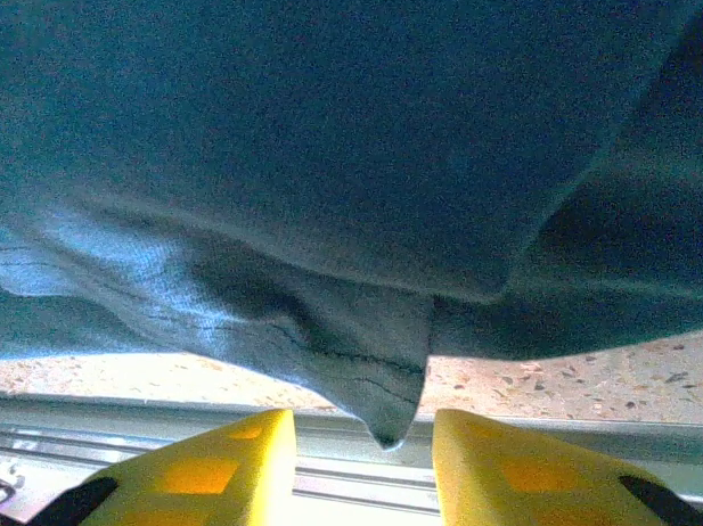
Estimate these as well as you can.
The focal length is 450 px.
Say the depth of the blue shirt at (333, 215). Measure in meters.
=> about 0.066 meters
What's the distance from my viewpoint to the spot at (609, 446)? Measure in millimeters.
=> about 127 millimeters
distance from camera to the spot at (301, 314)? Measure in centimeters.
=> about 8.7 centimeters
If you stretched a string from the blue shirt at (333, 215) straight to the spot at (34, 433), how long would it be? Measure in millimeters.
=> about 310 millimeters
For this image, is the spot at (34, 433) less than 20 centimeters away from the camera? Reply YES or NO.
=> NO
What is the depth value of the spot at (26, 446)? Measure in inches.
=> about 12.2 inches
